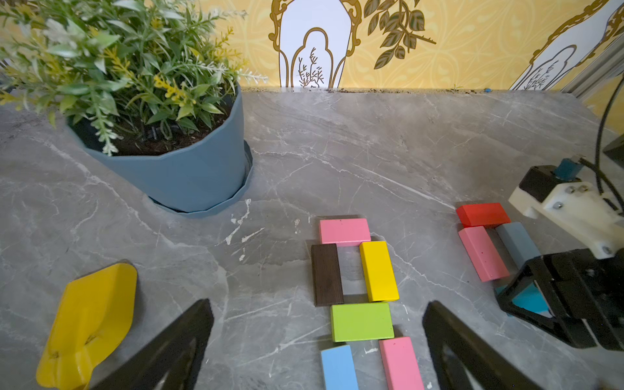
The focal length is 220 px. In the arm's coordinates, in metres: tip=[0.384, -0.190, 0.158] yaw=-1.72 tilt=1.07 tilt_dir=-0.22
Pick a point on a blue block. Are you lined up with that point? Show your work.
Blue block: at (339, 369)
Where the gripper would land if lowered vertically: (297, 331)
Offset right in the image: about 0.039 m
Offset up in the image: about -0.028 m
Image right, in the arm's axes = (cos(yaw), sin(yaw)) = (cos(-1.72), sin(-1.72)) = (-0.149, -0.989)
Image up, in the arm's axes = (-sin(yaw), cos(yaw)) = (0.989, -0.149)
Move = offset right * image right + offset up * image up = 0.039 * (-0.149, -0.989) + (-0.028) * (0.989, -0.149) = (-0.034, -0.034) m
New position = tip + move = (0.384, -0.190) + (-0.034, -0.034) = (0.350, -0.224) m
Distance to move = sqrt((-0.034)^2 + (-0.034)^2) = 0.048 m
Lined up (within 0.02 m)? 0.048 >= 0.02, so no
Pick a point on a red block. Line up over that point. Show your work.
Red block: at (488, 215)
Where the gripper would land if lowered vertically: (297, 331)
Offset right in the image: about 0.254 m
Offset up in the image: about 0.123 m
Image right, in the arm's axes = (cos(yaw), sin(yaw)) = (cos(-1.72), sin(-1.72)) = (-0.149, -0.989)
Image up, in the arm's axes = (-sin(yaw), cos(yaw)) = (0.989, -0.149)
Move = offset right * image right + offset up * image up = 0.254 * (-0.149, -0.989) + 0.123 * (0.989, -0.149) = (0.084, -0.270) m
New position = tip + move = (0.384, -0.190) + (0.084, -0.270) = (0.468, -0.460) m
Distance to move = sqrt(0.084^2 + (-0.270)^2) = 0.283 m
Lined up before the move (within 0.02 m)? 0.283 >= 0.02, so no
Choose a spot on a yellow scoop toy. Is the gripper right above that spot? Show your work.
Yellow scoop toy: at (96, 307)
Where the gripper would land if lowered vertically: (297, 331)
Offset right in the image: about -0.180 m
Offset up in the image: about 0.016 m
Image right, in the arm's axes = (cos(yaw), sin(yaw)) = (cos(-1.72), sin(-1.72)) = (-0.149, -0.989)
Image up, in the arm's axes = (-sin(yaw), cos(yaw)) = (0.989, -0.149)
Move = offset right * image right + offset up * image up = -0.180 * (-0.149, -0.989) + 0.016 * (0.989, -0.149) = (0.043, 0.176) m
New position = tip + move = (0.384, -0.190) + (0.043, 0.176) = (0.427, -0.014) m
Distance to move = sqrt(0.043^2 + 0.176^2) = 0.181 m
Lined up (within 0.02 m)? 0.181 >= 0.02, so no
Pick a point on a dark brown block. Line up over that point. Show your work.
Dark brown block: at (326, 268)
Where the gripper would land if lowered vertically: (297, 331)
Offset right in the image: about 0.029 m
Offset up in the image: about 0.054 m
Image right, in the arm's axes = (cos(yaw), sin(yaw)) = (cos(-1.72), sin(-1.72)) = (-0.149, -0.989)
Image up, in the arm's axes = (-sin(yaw), cos(yaw)) = (0.989, -0.149)
Move = offset right * image right + offset up * image up = 0.029 * (-0.149, -0.989) + 0.054 * (0.989, -0.149) = (0.049, -0.037) m
New position = tip + move = (0.384, -0.190) + (0.049, -0.037) = (0.433, -0.227) m
Distance to move = sqrt(0.049^2 + (-0.037)^2) = 0.061 m
Lined up before the move (within 0.02 m)? 0.061 >= 0.02, so no
